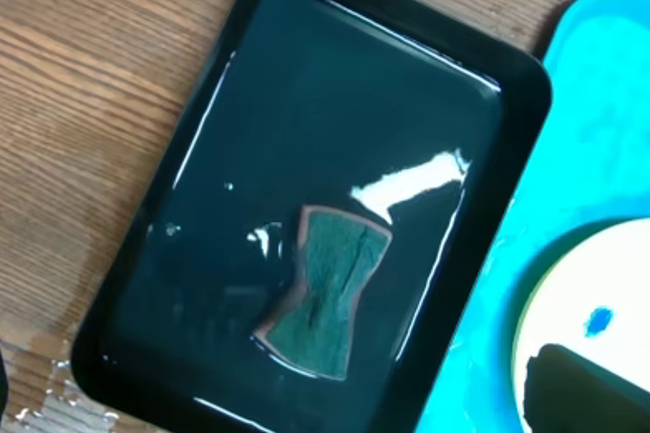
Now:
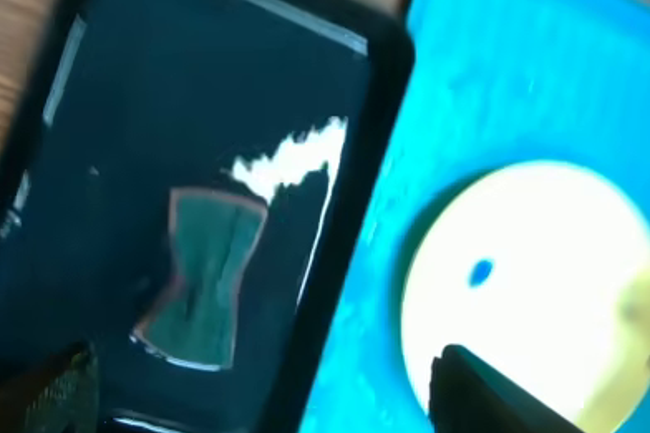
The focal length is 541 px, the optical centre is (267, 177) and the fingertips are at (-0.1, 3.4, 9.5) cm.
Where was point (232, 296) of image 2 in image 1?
[351, 310]
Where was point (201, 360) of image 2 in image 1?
[318, 369]
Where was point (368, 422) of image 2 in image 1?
out of view
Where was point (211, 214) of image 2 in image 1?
[341, 233]
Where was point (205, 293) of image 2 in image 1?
[328, 305]
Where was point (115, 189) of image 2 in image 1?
[249, 200]
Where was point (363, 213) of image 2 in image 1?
[488, 247]
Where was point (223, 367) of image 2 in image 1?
[336, 379]
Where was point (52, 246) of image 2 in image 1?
[189, 246]
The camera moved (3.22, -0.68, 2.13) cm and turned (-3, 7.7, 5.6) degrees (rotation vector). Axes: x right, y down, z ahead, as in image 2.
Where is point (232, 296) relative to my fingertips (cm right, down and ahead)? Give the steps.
In image 1: (351, 310)
Lens distortion: small
Without the rotation = (351, 310) rotated by (3, -7.7, -5.6) degrees = (288, 274)
Shift in x = 288 - 232 = 56 px
Pixels from centre = 288 - 267 = 21 px
Depth = (focal length · move right - pixels from centre · move ahead) / shift = (541 · 3.22 - 21 · 2.13) / 56 = (1742.02 - 44.73) / 56 = 1697.29 / 56 = 30.3 cm
Right of the camera = (x - centre x) · depth / focal length = (232 - 267) · 30.3 / 541 = -2.0 cm
Down from the camera = (y - centre y) · depth / focal length = (296 - 177) · 30.3 / 541 = 6.7 cm
Offset = (right, down, depth) - fingertips = (-2.0, 6.7, 30.3) - (-0.1, 3.4, 9.5) = (-1.9, 3.3, 20.8) cm
If I closed now, would that point be between the fingertips? no
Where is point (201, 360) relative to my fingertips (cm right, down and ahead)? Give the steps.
In image 1: (318, 369)
Lens distortion: small
Without the rotation = (318, 369) rotated by (3, -7.7, -5.6) degrees = (262, 334)
Shift in x = 262 - 201 = 61 px
Pixels from centre = 262 - 267 = -5 px
Depth = (focal length · move right - pixels from centre · move ahead) / shift = (541 · 3.22 - (-5) · 2.13) / 61 = (1742.02 - (-10.65)) / 61 = 1752.67 / 61 = 28.7 cm
Right of the camera = (x - centre x) · depth / focal length = (201 - 267) · 28.7 / 541 = -3.5 cm
Down from the camera = (y - centre y) · depth / focal length = (360 - 177) · 28.7 / 541 = 9.7 cm
Offset = (right, down, depth) - fingertips = (-3.5, 9.7, 28.7) - (-0.1, 3.4, 9.5) = (-3.4, 6.3, 19.2) cm
If I closed now, would that point be between the fingertips? no
